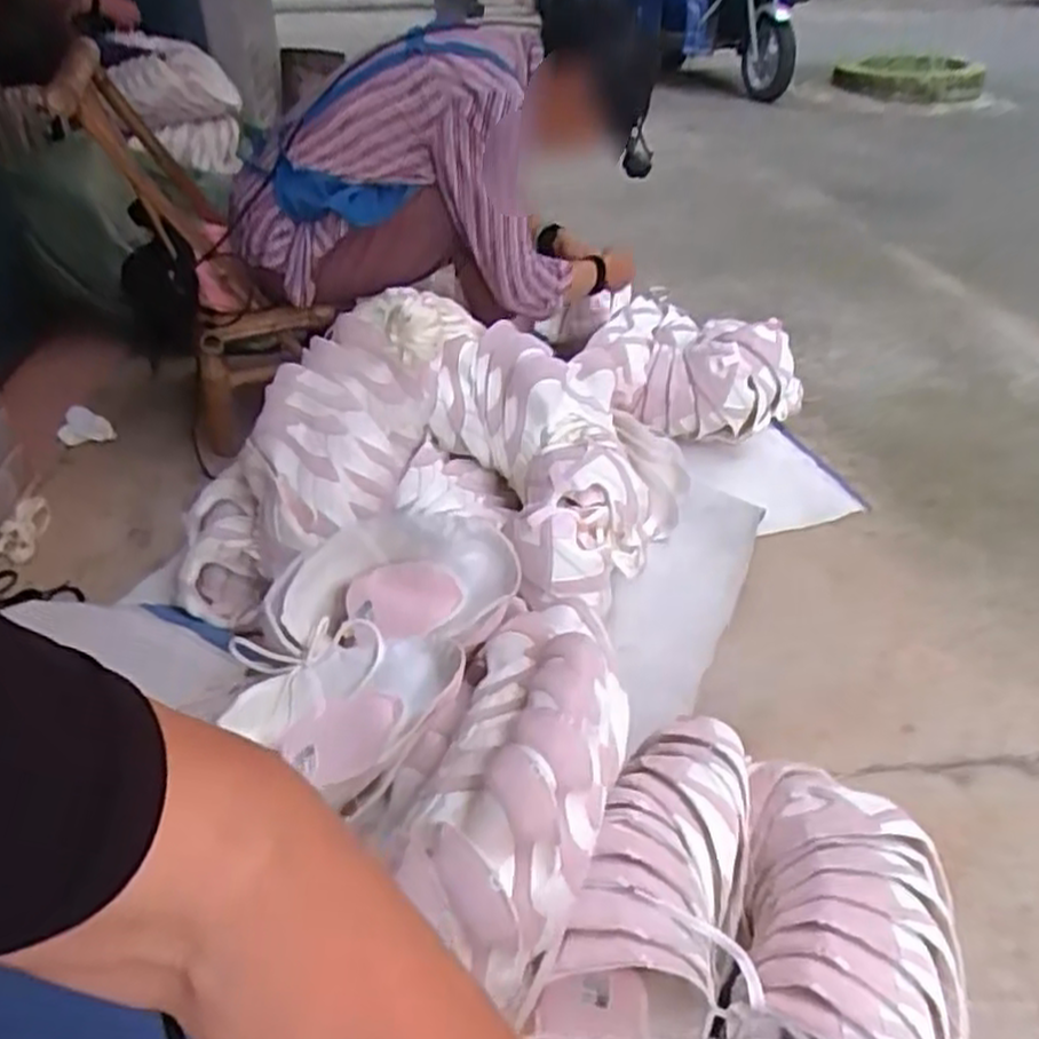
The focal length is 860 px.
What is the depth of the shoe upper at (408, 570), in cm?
80.1
